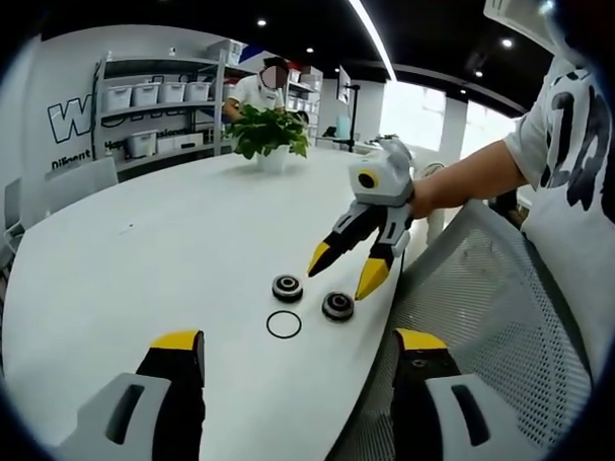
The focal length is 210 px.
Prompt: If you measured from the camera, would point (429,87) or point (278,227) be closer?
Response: point (278,227)

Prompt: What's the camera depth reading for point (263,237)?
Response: 433 millimeters

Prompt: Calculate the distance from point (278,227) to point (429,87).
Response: 5743 millimeters

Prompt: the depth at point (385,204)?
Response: 272 millimeters

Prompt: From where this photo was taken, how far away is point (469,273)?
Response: 215 millimeters

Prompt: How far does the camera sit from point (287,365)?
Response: 201 millimeters

